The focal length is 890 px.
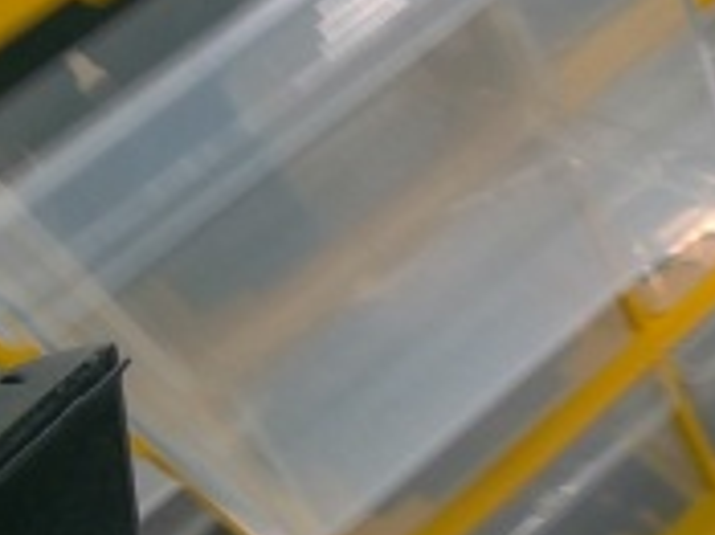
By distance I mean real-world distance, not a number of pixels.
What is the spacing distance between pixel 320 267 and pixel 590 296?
0.053m

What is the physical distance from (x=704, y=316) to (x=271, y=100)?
0.723 ft

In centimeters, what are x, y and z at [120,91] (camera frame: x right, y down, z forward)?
(-4.3, -3.2, 17.2)

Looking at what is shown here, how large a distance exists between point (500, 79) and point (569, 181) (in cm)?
2.3

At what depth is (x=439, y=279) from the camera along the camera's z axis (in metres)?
0.146

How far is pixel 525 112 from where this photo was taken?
142 millimetres

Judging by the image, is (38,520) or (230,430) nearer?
(38,520)

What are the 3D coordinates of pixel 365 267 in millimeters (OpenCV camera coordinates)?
(2, 0, 140)

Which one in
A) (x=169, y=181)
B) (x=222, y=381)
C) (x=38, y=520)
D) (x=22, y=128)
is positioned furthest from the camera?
(x=22, y=128)

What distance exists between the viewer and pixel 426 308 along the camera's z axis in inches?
5.76

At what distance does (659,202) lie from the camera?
15.8 centimetres

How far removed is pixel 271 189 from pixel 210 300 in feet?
0.059

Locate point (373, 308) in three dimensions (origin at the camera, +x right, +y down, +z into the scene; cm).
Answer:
(0.3, 0.7, 14.2)

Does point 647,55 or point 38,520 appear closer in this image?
point 38,520

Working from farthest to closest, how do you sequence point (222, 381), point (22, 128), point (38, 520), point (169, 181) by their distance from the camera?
point (22, 128)
point (222, 381)
point (169, 181)
point (38, 520)

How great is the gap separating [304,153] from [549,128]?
0.139 ft

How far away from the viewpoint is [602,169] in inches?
5.96

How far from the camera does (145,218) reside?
109mm

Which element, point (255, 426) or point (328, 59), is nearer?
point (328, 59)

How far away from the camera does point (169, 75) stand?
0.110m

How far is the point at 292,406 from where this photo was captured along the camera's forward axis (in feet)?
0.463

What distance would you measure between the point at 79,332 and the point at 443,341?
0.062 m

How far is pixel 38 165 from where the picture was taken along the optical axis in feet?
0.359
